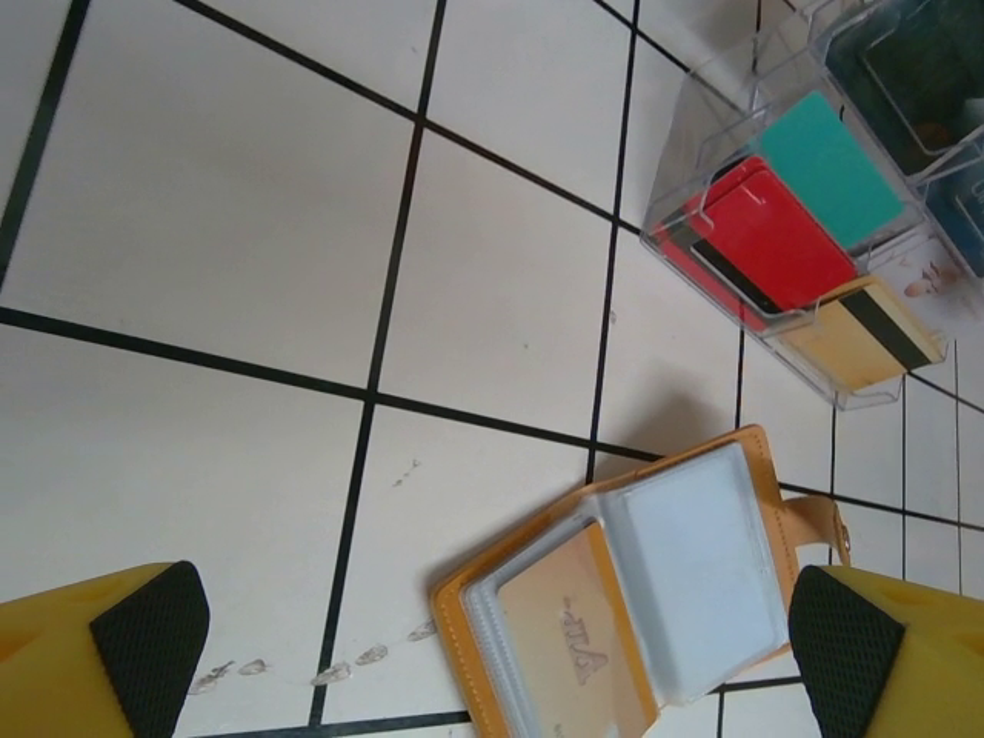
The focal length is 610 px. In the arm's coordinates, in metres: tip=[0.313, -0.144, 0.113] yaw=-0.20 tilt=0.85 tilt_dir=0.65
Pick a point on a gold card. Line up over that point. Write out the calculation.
Gold card: pixel (578, 657)
Going straight down, the gripper lands at: (283, 530)
Error right in the image: about 0.105 m
Error up in the image: about -0.051 m
Image right, in the arm's axes = (cos(yaw), sin(yaw)) = (cos(-0.20), sin(-0.20)) = (0.980, -0.199)
Image up, in the arm's axes = (-sin(yaw), cos(yaw)) = (0.199, 0.980)
Move = error right * image right + error up * image up = 0.105 * (0.980, -0.199) + (-0.051) * (0.199, 0.980) = (0.093, -0.071) m
New position = tip + move = (0.313, -0.144) + (0.093, -0.071) = (0.406, -0.215) m
Length of the move = sqrt(0.093^2 + (-0.071)^2) = 0.117 m
Lined up before moving (within 0.02 m)? 0.117 >= 0.02, so no
